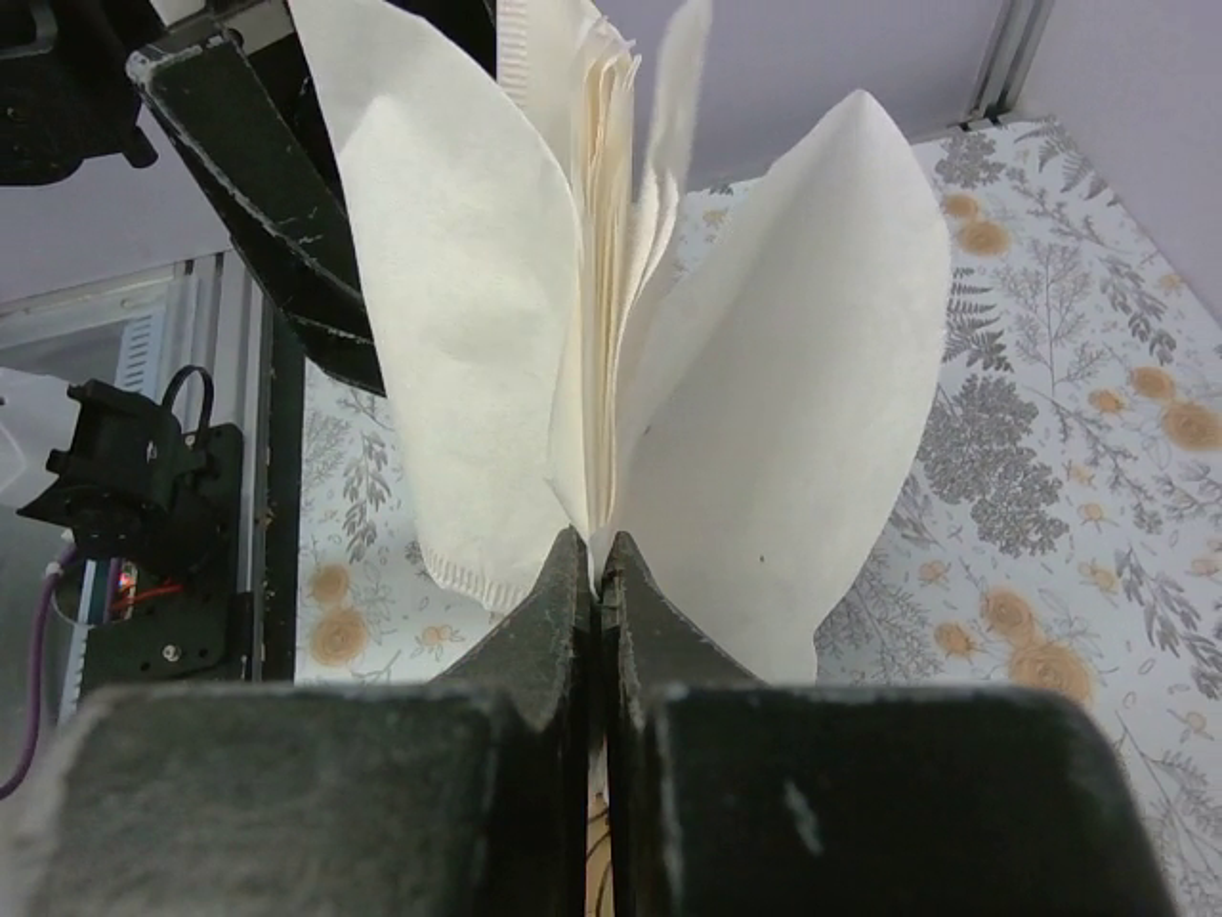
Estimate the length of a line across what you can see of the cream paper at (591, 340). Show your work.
True size ≈ 12.5 cm
Opposite edges: (377, 340), (940, 340)
Apparent size = 940 - 377 = 563 px
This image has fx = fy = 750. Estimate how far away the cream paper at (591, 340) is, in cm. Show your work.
Depth = focal length × true size / apparent size = 750 × 12.5 / 563 = 16.7 cm
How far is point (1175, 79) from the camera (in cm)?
55.2
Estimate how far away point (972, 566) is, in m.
0.484
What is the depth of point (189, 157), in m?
0.165
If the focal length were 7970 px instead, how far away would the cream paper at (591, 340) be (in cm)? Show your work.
Depth = focal length × true size / apparent size = 7970 × 12.5 / 563 = 177.0 cm
